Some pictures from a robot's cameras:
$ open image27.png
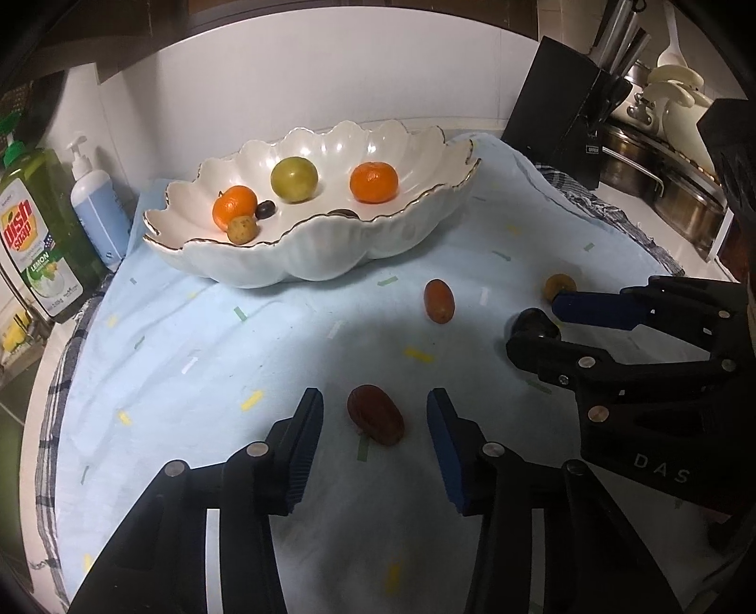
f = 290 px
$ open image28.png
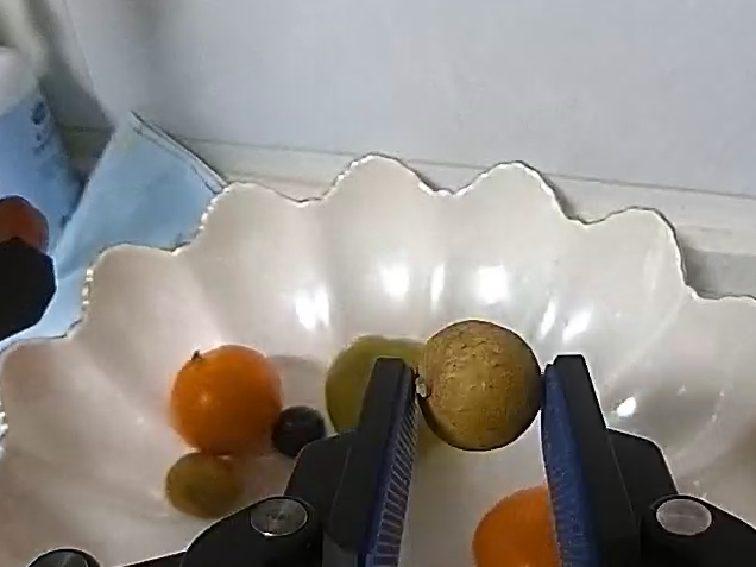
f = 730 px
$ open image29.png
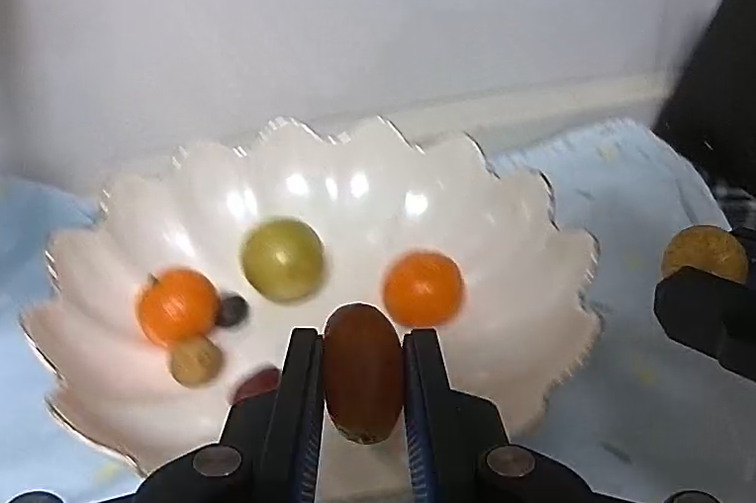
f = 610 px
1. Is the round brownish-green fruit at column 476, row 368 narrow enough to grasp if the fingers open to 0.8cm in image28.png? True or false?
False
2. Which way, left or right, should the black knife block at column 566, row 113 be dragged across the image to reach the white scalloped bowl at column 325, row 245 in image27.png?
Left
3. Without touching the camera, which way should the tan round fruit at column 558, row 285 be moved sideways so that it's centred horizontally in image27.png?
Left
